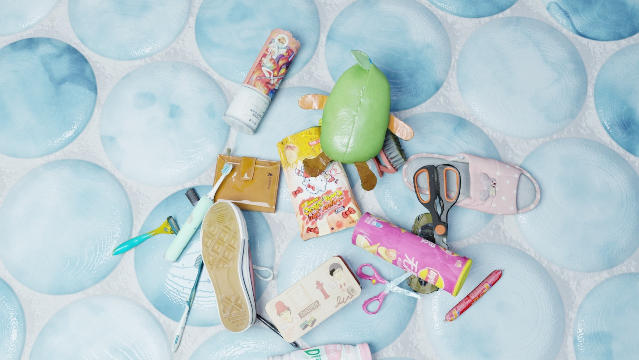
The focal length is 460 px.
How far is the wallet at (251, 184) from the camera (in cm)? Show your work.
Opposite edges: (214, 176), (278, 187)
Physical size across the view: about 13.0 cm
Size in the image = sqrt((278 - 214)^2 + (187 - 176)^2) = 65 px
Depth = focal length * physical size / size in the image = 460 * 13.0 / 65 = 92.0 cm
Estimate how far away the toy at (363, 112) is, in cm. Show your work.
Opposite edges: (303, 168), (389, 88)
Physical size across the view: about 22.0 cm
Size in the image = sqrt((389 - 303)^2 + (168 - 88)^2) = 117 px
Depth = focal length * physical size / size in the image = 460 * 22.0 / 117 = 86.5 cm
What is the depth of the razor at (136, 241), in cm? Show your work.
Opposite edges: (112, 255), (174, 220)
Physical size across the view: about 13.9 cm
Size in the image = sqrt((174 - 112)^2 + (255 - 220)^2) = 71 px
Depth = focal length * physical size / size in the image = 460 * 13.9 / 71 = 90.1 cm
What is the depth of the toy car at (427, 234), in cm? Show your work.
Opposite edges: (418, 215), (423, 294)
Physical size across the view: about 15.2 cm
Size in the image = sqrt((423 - 418)^2 + (294 - 215)^2) = 79 px
Depth = focal length * physical size / size in the image = 460 * 15.2 / 79 = 88.5 cm
